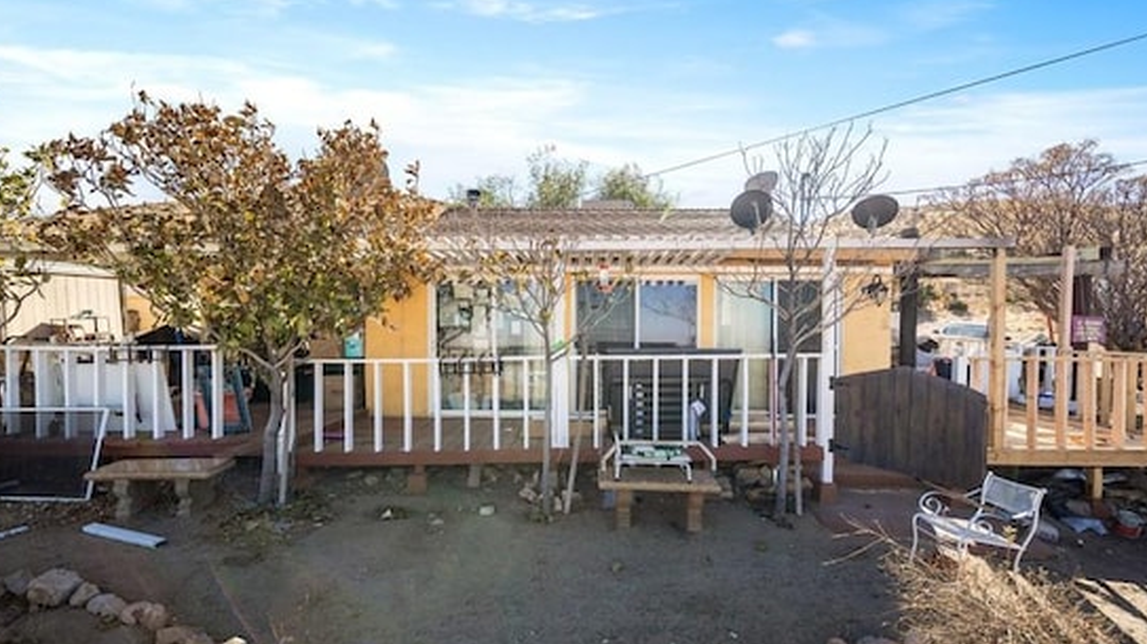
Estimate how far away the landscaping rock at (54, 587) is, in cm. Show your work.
Endpoints: (27, 601), (78, 574)
Actual size ~ 37.8 cm
Size in the image = sqrt((78 - 27)**2 + (601 - 574)**2) = 58 px
Focal length ~ 660 px
Distance from the camera = focal length * actual size / size in the image = 660 * 37.8 / 58 = 430.1 cm
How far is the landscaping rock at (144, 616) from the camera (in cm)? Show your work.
Endpoints: (118, 614), (169, 622)
Actual size ~ 32.0 cm
Size in the image = sqrt((169 - 118)**2 + (622 - 614)**2) = 52 px
Distance from the camera = focal length * actual size / size in the image = 660 * 32.0 / 52 = 406.2 cm
